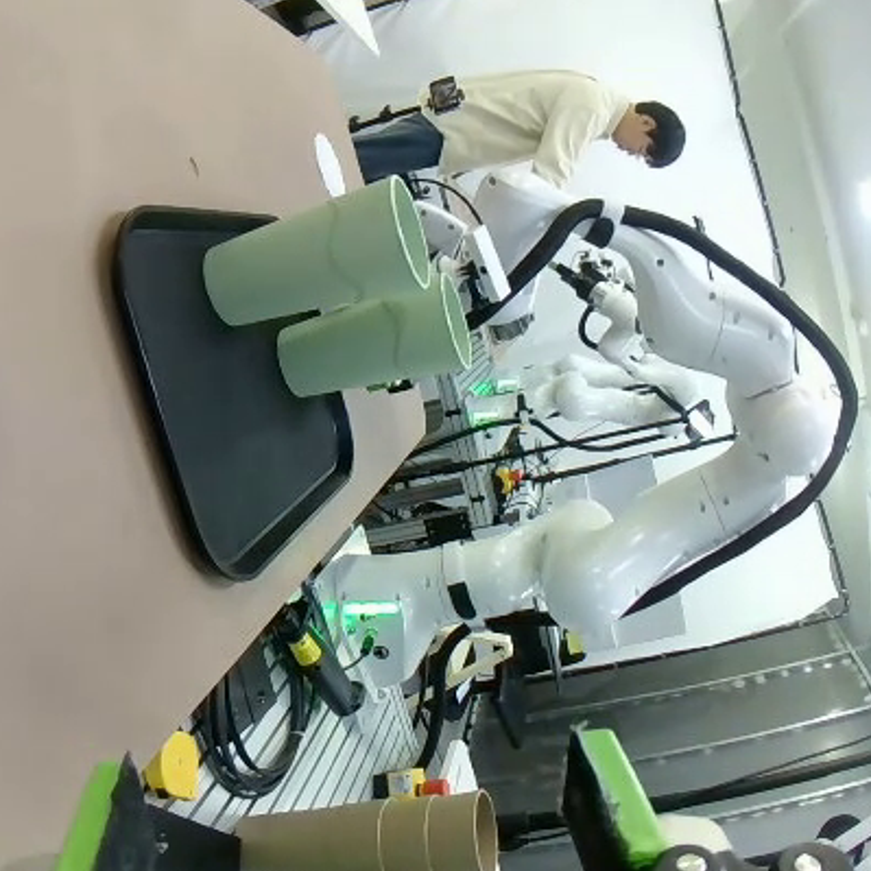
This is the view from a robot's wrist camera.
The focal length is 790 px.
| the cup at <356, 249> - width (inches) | 2.8 |
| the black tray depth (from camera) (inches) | 24.5 |
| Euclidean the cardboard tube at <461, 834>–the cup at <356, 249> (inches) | 19.1 |
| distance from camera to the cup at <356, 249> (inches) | 20.5 |
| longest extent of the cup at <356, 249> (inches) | 6.5 |
